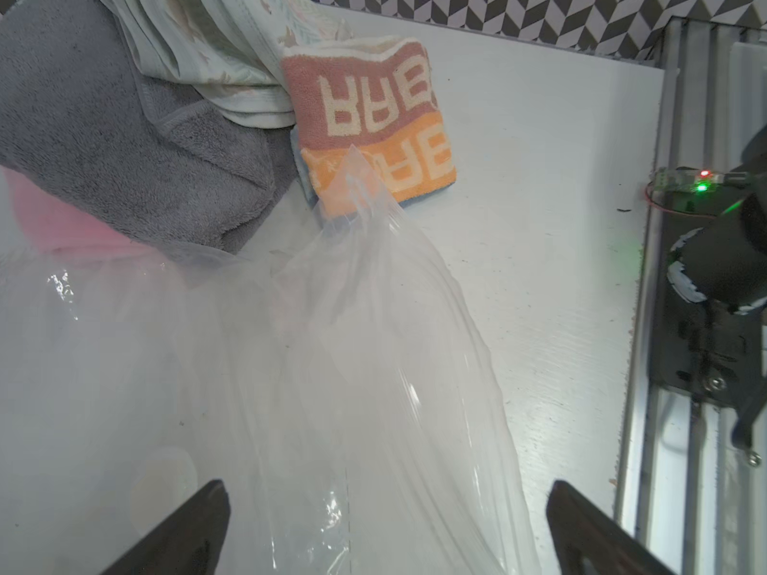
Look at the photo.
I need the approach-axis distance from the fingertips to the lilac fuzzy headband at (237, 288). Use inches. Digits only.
lilac fuzzy headband not found

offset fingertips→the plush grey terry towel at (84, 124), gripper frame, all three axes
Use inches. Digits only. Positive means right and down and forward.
(-7.8, -3.4, 7.8)

